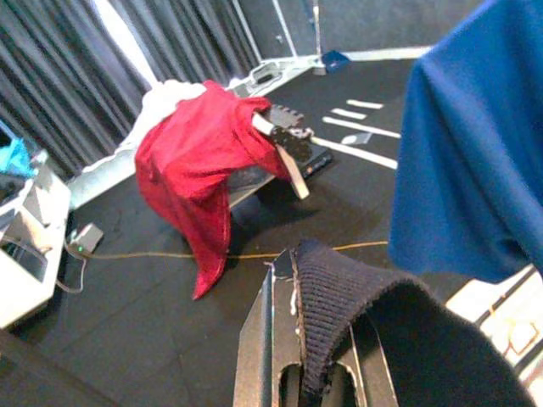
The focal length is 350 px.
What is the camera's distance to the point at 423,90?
0.28m

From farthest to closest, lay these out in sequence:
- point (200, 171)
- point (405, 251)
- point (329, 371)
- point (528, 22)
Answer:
point (200, 171), point (405, 251), point (528, 22), point (329, 371)

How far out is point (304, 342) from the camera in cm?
6.5

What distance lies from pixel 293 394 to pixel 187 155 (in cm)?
121.0

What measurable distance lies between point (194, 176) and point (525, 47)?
1.02 meters

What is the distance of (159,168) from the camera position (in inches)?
49.46

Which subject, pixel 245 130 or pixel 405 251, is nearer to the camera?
pixel 405 251

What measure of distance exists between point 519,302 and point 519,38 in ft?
2.63

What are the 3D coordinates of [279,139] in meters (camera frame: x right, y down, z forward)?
(0.022, -0.201, 1.120)

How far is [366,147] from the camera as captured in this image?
158.7 centimetres

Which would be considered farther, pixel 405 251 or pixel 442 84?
pixel 405 251

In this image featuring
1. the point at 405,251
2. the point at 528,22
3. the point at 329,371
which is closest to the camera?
the point at 329,371

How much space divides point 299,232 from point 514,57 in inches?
43.98

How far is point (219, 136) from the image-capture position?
4.072ft

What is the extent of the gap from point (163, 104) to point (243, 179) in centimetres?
56.8

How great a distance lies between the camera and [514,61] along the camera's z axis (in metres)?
0.26

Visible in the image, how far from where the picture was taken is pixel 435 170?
317 millimetres

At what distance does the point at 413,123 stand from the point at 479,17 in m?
0.09

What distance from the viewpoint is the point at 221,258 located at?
1311mm

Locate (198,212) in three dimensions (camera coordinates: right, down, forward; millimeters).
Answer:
(-252, 37, 1181)

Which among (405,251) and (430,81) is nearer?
(430,81)

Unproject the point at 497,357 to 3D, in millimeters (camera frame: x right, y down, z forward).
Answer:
(49, 34, 74)

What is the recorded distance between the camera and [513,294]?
84.3 centimetres
